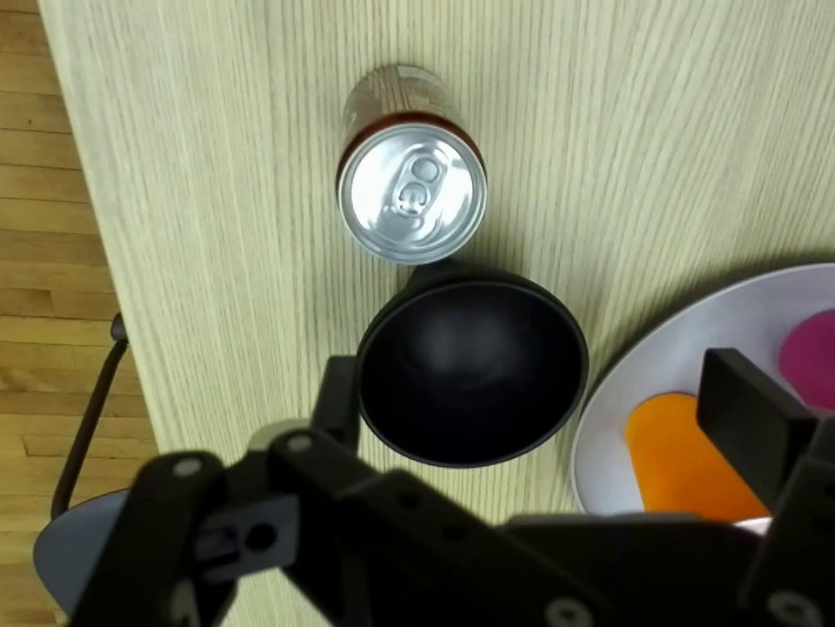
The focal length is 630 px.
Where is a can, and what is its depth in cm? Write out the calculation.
Pixel: (410, 181)
Edges: (339, 165), (483, 165)
Apparent size = 483 - 339 = 144 px
Real size ~ 5.1 cm
Distance = focal length * real size / apparent size = 630 * 5.1 / 144 = 22.3 cm
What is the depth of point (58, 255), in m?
1.13
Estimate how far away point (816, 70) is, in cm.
31.9
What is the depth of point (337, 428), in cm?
12.3
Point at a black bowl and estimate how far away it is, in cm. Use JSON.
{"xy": [471, 351], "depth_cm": 37.5}
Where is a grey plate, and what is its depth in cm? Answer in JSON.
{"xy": [746, 316], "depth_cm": 38.9}
